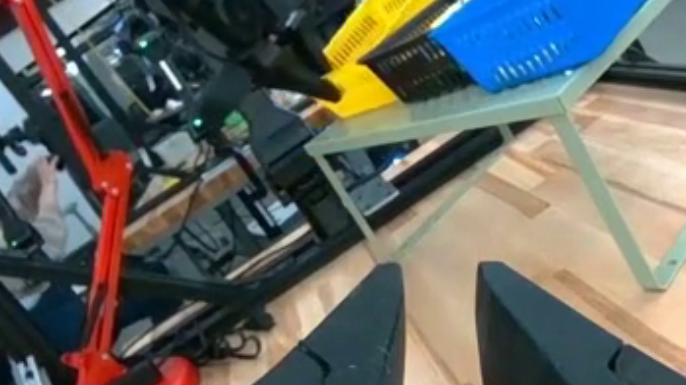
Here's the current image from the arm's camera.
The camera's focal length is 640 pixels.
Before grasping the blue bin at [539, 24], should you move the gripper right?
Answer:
Yes.
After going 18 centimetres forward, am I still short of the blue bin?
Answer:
Yes.
